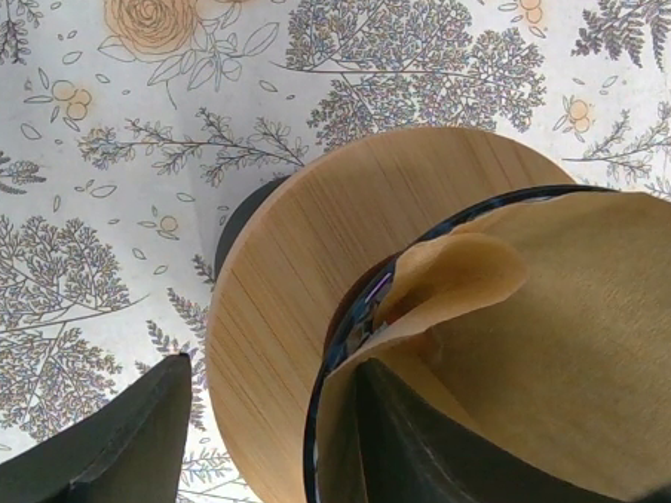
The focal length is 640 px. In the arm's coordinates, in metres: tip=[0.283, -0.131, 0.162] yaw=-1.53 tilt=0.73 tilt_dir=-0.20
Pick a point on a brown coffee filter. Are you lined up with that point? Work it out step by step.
Brown coffee filter: at (579, 331)
Going straight down, the gripper lands at: (274, 366)
Offset right in the image ≈ 0.065 m
Offset up in the image ≈ 0.010 m
Image right, in the arm's axes = (cos(yaw), sin(yaw)) = (cos(-1.53), sin(-1.53)) = (0.041, -0.999)
Image up, in the arm's axes = (-sin(yaw), cos(yaw)) = (0.999, 0.041)
Move = offset right × image right + offset up × image up = 0.065 × (0.041, -0.999) + 0.010 × (0.999, 0.041) = (0.013, -0.065) m
Goal = tip + move = (0.283, -0.131) + (0.013, -0.065) = (0.296, -0.196) m
Length of the move = √(0.013² + (-0.065)²) = 0.066 m
Lined up (within 0.02 m)? 0.066 ≥ 0.02, so no
